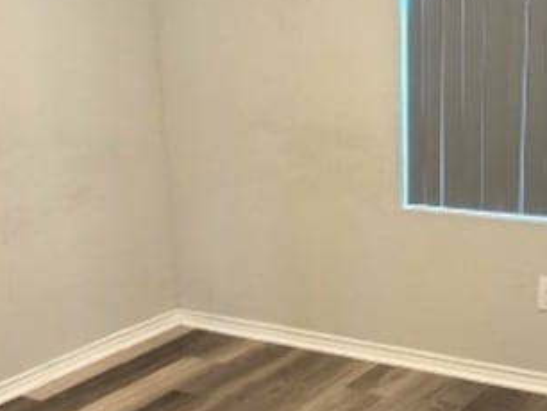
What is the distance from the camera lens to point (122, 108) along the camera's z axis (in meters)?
3.72

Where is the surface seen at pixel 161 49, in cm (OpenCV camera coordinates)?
(-42, -58, 383)

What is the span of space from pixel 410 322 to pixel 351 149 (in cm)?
65

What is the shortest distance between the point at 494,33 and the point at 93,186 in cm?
152

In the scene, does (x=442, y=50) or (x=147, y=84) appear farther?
(x=147, y=84)

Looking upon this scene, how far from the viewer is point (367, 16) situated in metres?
3.32

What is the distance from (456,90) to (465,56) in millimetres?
113

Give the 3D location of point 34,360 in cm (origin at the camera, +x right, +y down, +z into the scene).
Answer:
(-82, 54, 348)

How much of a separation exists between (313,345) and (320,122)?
0.84 metres

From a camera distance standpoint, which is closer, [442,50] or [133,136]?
[442,50]

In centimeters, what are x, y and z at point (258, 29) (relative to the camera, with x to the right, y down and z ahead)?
(-5, -62, 357)

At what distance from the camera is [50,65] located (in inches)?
135

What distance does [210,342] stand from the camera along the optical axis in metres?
3.83

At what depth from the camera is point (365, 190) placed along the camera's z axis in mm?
3469

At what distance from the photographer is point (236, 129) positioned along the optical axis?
12.2 ft

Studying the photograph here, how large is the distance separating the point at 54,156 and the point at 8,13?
0.50 metres

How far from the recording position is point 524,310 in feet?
10.5

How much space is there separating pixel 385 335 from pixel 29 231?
1280mm

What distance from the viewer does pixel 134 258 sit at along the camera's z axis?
3.84m

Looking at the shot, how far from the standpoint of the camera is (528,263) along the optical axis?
10.4 ft
